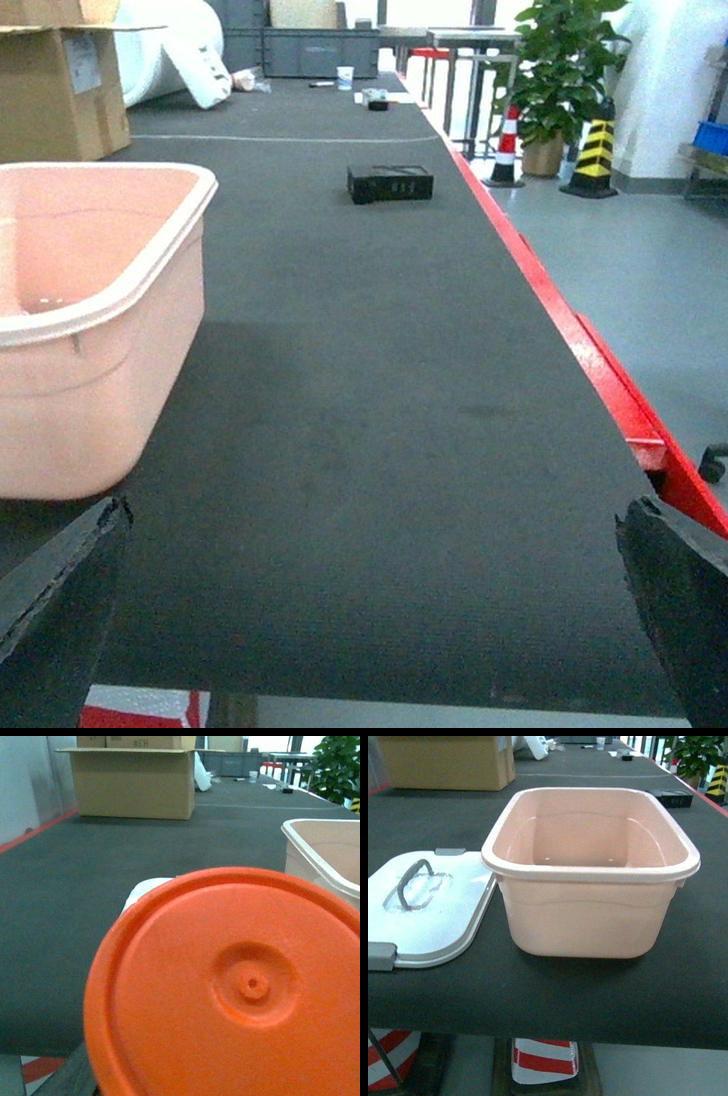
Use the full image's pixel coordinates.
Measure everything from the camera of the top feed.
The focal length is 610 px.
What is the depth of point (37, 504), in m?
0.385
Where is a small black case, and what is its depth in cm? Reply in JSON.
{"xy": [390, 182], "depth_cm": 100.8}
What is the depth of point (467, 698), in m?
0.306
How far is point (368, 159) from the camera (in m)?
1.285
